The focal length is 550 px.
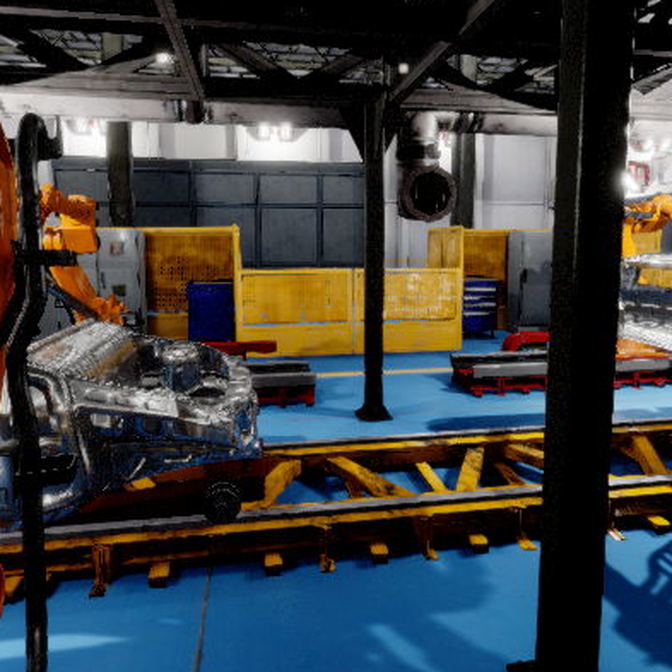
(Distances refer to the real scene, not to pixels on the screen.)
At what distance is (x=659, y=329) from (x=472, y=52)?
3.47m

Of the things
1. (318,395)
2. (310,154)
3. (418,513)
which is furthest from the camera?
(310,154)

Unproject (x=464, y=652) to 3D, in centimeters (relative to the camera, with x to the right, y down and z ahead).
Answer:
(62, 151, 269)

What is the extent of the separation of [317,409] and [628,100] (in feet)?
16.6

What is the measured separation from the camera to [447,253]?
10.5m

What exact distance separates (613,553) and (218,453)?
2.58 metres

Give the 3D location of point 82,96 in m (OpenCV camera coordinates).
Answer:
(-2.51, -2.40, 5.40)

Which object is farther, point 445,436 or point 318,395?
point 318,395

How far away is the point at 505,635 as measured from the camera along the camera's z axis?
9.19ft

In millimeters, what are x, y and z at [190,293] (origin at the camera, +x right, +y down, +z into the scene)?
(-2687, -823, 10231)

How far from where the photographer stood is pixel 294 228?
17665 millimetres

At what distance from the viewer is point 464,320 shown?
11.1m

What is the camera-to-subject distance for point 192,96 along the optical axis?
5394 millimetres

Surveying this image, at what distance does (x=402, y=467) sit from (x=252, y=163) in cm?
1429

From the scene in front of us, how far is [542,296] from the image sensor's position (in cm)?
1143

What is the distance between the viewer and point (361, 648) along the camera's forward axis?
2733 millimetres

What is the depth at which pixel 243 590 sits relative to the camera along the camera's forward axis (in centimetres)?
319

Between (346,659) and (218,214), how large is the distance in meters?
16.0

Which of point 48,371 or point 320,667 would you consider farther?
point 48,371

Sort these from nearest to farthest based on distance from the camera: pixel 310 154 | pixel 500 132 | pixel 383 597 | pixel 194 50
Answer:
pixel 383 597 → pixel 194 50 → pixel 500 132 → pixel 310 154

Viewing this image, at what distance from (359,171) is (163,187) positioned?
6215 millimetres

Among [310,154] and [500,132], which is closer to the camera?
[500,132]

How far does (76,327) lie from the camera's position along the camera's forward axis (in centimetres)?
394
